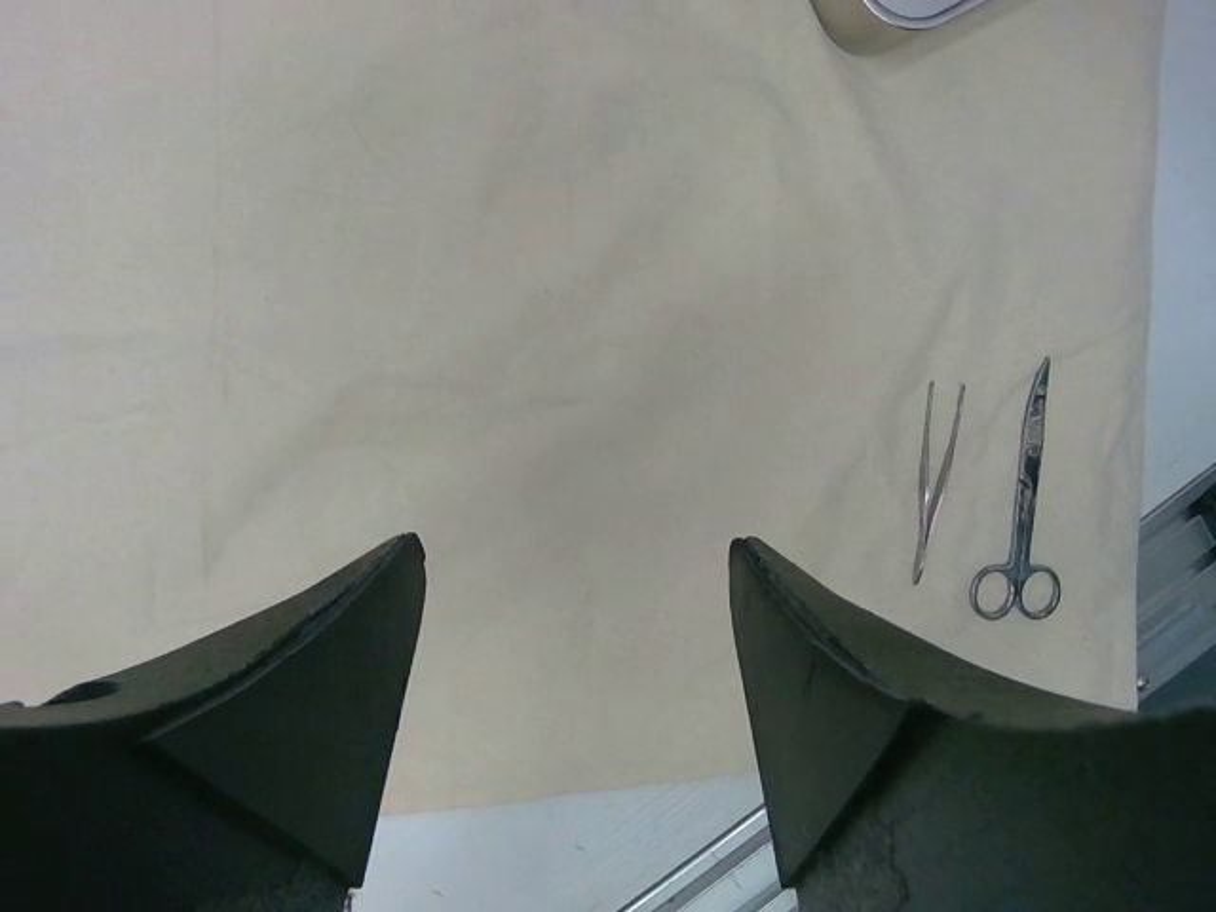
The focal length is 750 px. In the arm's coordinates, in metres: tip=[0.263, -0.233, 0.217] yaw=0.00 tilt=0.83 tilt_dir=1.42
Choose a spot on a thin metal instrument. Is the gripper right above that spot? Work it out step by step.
Thin metal instrument: at (931, 498)
Spot straight below the gripper: (529, 471)
Gap right in the picture ≈ 0.202 m
Gap up in the picture ≈ -0.015 m
Picture right, in the arm's axes = (cos(yaw), sin(yaw)) = (cos(0.00), sin(0.00)) = (1.000, 0.000)
Picture up, in the arm's axes = (-sin(yaw), cos(yaw)) = (0.000, 1.000)
Move = gap right × picture right + gap up × picture up = 0.202 × (1.000, 0.000) + (-0.015) × (0.000, 1.000) = (0.202, -0.015) m
Target = tip + move = (0.263, -0.233) + (0.202, -0.015) = (0.465, -0.248) m
Distance to move = √(0.202² + (-0.015)²) = 0.203 m
Lined up (within 0.02 m)? 0.203 ≥ 0.02, so no
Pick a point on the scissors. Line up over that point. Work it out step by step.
Scissors: at (1019, 570)
Spot straight below the gripper: (529, 471)
Gap right in the picture ≈ 0.254 m
Gap up in the picture ≈ -0.054 m
Picture right, in the arm's axes = (cos(yaw), sin(yaw)) = (cos(0.00), sin(0.00)) = (1.000, 0.000)
Picture up, in the arm's axes = (-sin(yaw), cos(yaw)) = (0.000, 1.000)
Move = gap right × picture right + gap up × picture up = 0.254 × (1.000, 0.000) + (-0.054) × (0.000, 1.000) = (0.254, -0.054) m
Target = tip + move = (0.263, -0.233) + (0.254, -0.054) = (0.517, -0.287) m
Distance to move = √(0.254² + (-0.054)²) = 0.260 m
Lined up already (within 0.02 m)? 0.260 ≥ 0.02, so no
